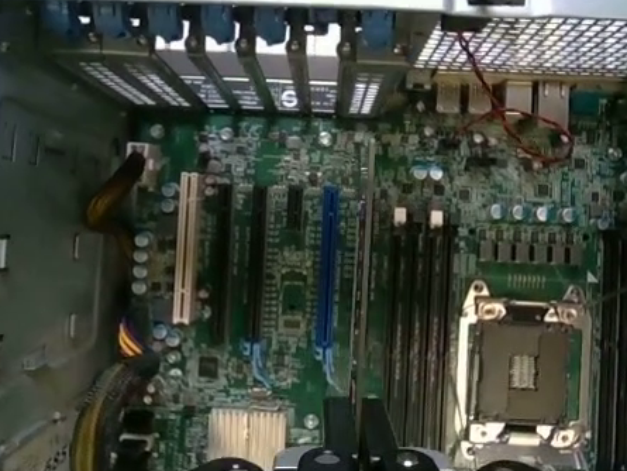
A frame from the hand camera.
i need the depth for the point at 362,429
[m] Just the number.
0.133
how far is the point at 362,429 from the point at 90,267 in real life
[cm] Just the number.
20.6
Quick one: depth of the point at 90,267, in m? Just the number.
0.291
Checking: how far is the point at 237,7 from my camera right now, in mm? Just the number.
207
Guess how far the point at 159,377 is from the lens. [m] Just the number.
0.330
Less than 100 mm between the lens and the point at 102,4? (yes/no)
no
